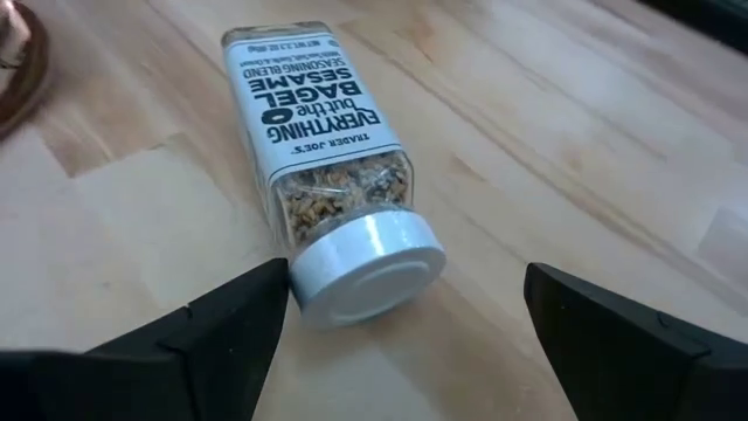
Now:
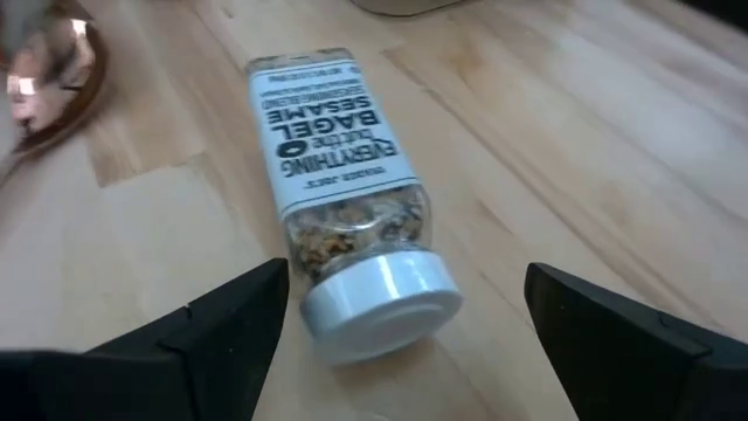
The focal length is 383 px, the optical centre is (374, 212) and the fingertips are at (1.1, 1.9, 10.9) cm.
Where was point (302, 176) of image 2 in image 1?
[288, 141]
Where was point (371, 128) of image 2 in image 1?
[353, 97]
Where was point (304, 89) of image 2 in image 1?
[284, 59]
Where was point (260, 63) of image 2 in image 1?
[236, 34]
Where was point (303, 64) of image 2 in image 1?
[281, 36]
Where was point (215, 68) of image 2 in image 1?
[171, 47]
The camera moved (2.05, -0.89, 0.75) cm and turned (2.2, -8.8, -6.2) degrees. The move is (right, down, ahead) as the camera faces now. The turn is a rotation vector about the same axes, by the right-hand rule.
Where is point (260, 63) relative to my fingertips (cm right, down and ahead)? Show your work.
Match in image 1: (236, 34)
Lens distortion: small
Corrected for the turn = (236, 34) rotated by (-2.2, 8.8, 6.2) degrees = (319, 48)
Parallax in x = 319 − 260 = 59 px
Pixels from centre = 319 − 374 = -55 px
Depth = (focal length × move right − pixels from centre × move ahead) ÷ parallax = (383 × 2.05 − (-55) × 0.75) ÷ 59 = (785.15 − (-41.25)) ÷ 59 = 826.4 ÷ 59 = 14.0 cm
Right of the camera = (x − centre x) × depth ÷ focal length = (260 − 374) × 14.0 ÷ 383 = -4.2 cm
Down from the camera = (y − centre y) × depth ÷ focal length = (63 − 212) × 14.0 ÷ 383 = -5.4 cm
Offset = (right, down, depth) − fingertips = (-4.2, -5.4, 14.0) − (1.1, 1.9, 10.9) = (-5.3, -7.3, 3.1) cm
If I closed now, would that point be between the fingertips? no
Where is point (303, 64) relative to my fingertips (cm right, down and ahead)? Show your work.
Match in image 1: (281, 36)
Lens distortion: small
Corrected for the turn = (281, 36) rotated by (-2.2, 8.8, 6.2) degrees = (360, 51)
Parallax in x = 360 − 303 = 57 px
Pixels from centre = 360 − 374 = -14 px
Depth = (focal length × move right − pixels from centre × move ahead) ÷ parallax = (383 × 2.05 − (-14) × 0.75) ÷ 57 = (785.15 − (-10.5)) ÷ 57 = 795.65 ÷ 57 = 14.0 cm
Right of the camera = (x − centre x) × depth ÷ focal length = (303 − 374) × 14.0 ÷ 383 = -2.6 cm
Down from the camera = (y − centre y) × depth ÷ focal length = (64 − 212) × 14.0 ÷ 383 = -5.4 cm
Offset = (right, down, depth) − fingertips = (-2.6, -5.4, 14.0) − (1.1, 1.9, 10.9) = (-3.7, -7.3, 3.1) cm
If I closed now, would that point be between the fingertips? no
